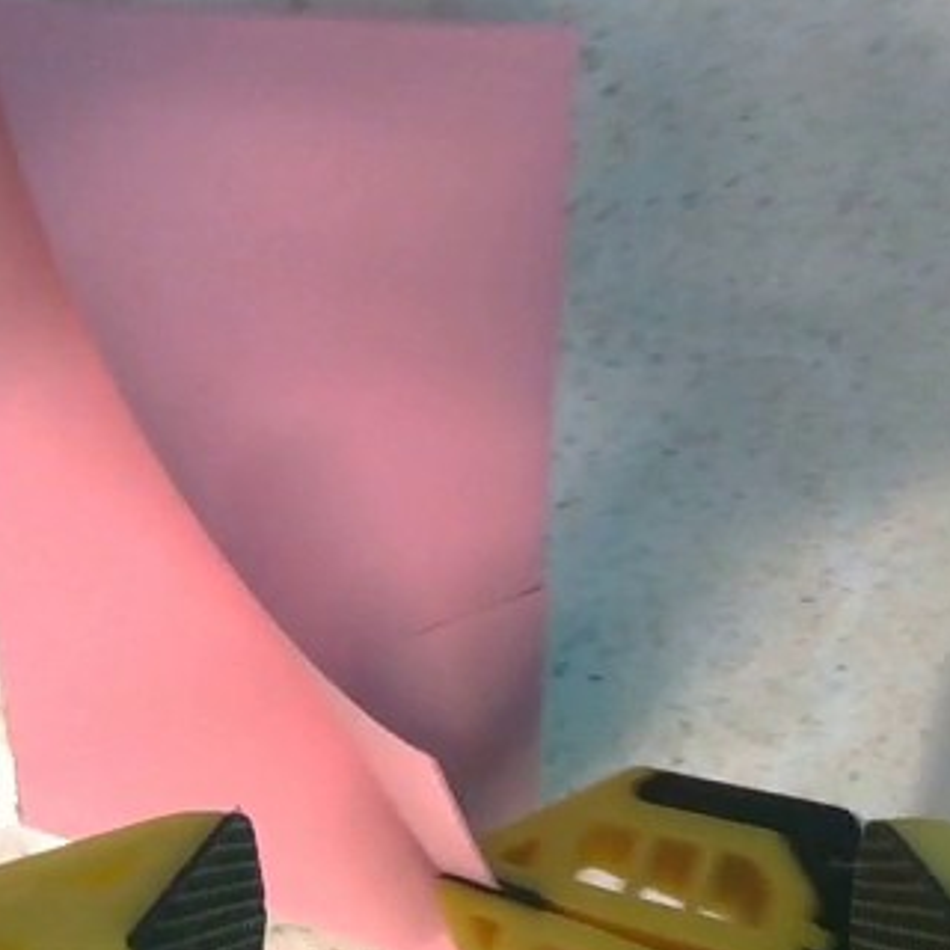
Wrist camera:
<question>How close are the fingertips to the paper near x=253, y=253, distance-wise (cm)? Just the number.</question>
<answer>9.6</answer>
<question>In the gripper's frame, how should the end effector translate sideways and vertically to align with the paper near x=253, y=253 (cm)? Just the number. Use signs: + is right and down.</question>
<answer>-4.1, -2.5</answer>
